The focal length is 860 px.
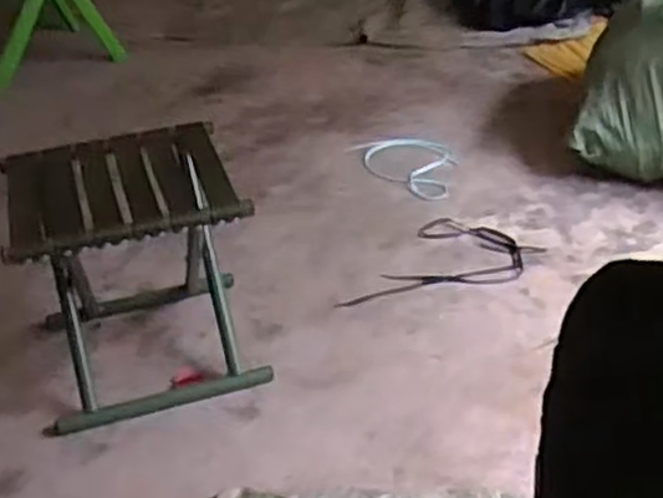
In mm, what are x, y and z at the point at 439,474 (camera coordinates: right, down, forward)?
(138, 288, 1094)

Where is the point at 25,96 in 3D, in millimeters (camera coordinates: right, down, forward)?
(-813, -405, 2266)

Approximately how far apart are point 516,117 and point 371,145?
0.35 m

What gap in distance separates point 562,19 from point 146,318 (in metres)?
1.61

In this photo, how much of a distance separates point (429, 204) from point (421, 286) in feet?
0.85

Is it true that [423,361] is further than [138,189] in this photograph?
Yes

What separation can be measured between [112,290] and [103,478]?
463mm

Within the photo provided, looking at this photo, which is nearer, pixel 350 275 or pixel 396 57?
pixel 350 275

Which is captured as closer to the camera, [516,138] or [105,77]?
[516,138]

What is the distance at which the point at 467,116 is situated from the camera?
2.02m

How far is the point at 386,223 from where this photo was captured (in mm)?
1623

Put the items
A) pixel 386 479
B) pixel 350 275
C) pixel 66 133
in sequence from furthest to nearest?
pixel 66 133, pixel 350 275, pixel 386 479

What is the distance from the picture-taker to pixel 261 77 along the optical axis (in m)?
2.29

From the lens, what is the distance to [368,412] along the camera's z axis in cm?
121.5

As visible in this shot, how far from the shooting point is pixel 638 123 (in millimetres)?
1593

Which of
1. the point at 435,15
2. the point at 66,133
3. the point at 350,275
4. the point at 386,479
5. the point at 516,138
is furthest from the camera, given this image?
the point at 435,15

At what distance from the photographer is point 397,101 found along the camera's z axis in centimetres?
214.0

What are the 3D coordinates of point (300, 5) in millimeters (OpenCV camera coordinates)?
(-99, -771, 2715)

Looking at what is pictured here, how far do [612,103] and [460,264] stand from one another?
0.44 m

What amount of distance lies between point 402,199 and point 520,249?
28.3 centimetres

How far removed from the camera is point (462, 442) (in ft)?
3.66

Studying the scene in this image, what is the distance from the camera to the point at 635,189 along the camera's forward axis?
165.3 centimetres

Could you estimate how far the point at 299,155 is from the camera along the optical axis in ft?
6.34
